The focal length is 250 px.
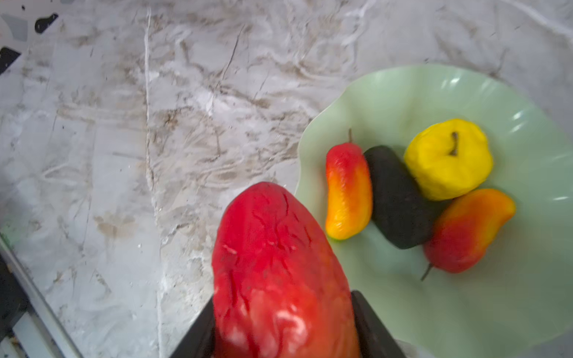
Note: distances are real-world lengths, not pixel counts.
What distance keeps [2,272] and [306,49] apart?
456 mm

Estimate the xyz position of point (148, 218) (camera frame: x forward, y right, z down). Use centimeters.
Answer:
(30.3, -16.5, 4.4)

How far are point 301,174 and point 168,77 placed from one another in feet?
0.862

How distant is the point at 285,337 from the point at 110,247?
0.319m

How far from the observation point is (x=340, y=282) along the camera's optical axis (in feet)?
0.258

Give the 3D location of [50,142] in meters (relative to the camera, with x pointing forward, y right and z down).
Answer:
(0.357, -0.340, -0.050)

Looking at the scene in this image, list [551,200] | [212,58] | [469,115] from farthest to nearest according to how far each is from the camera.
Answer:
[212,58] → [469,115] → [551,200]

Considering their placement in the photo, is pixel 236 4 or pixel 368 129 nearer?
pixel 368 129

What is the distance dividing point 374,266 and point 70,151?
41.5 cm

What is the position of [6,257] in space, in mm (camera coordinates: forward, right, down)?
(321, -353, 92)

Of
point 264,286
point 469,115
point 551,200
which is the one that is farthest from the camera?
point 469,115

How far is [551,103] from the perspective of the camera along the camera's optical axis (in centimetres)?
25.8

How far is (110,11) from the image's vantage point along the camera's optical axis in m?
0.408

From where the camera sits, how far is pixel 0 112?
15.36 inches

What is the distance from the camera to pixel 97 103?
36.1cm

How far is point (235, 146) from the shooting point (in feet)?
1.007

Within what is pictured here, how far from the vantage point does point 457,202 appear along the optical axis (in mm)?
216

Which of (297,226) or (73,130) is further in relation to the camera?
(73,130)

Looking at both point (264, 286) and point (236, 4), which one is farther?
point (236, 4)

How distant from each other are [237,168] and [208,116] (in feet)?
0.272

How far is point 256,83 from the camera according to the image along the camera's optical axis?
32.5 cm

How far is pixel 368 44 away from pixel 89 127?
0.402 m

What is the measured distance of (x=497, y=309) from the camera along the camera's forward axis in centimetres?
18.9
